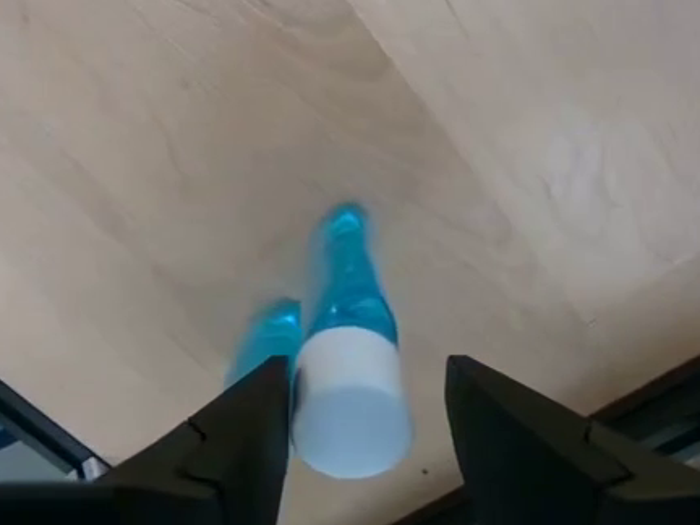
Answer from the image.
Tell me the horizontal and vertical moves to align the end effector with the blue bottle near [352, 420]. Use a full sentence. To face the blue bottle near [352, 420] head-on, the hand should translate 0.4 cm to the left and 0.2 cm down.
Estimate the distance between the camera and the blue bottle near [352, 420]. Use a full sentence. The scene depth at the blue bottle near [352, 420] is 9.7 cm.
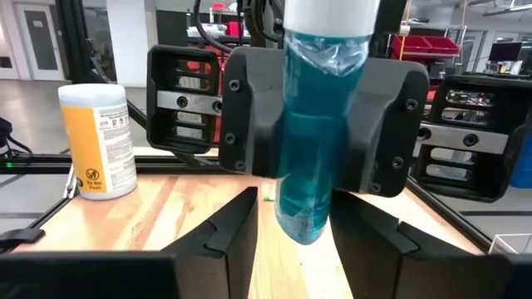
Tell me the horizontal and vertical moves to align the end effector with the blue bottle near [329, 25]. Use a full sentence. To face the blue bottle near [329, 25] head-on, the hand should translate 0.7 cm to the right and 6.2 cm up.
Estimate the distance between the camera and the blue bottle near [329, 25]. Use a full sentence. The scene depth at the blue bottle near [329, 25] is 7.6 cm.
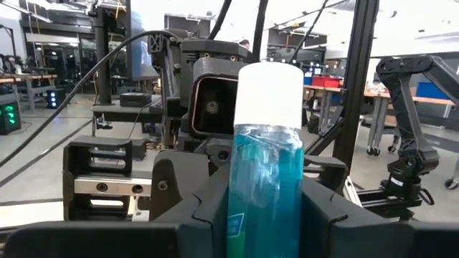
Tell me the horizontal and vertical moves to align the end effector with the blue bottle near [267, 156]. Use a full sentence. To face the blue bottle near [267, 156] head-on, the hand should translate 0.1 cm to the right and 2.2 cm up.
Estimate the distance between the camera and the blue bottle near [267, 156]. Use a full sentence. The scene depth at the blue bottle near [267, 156] is 7.4 cm.
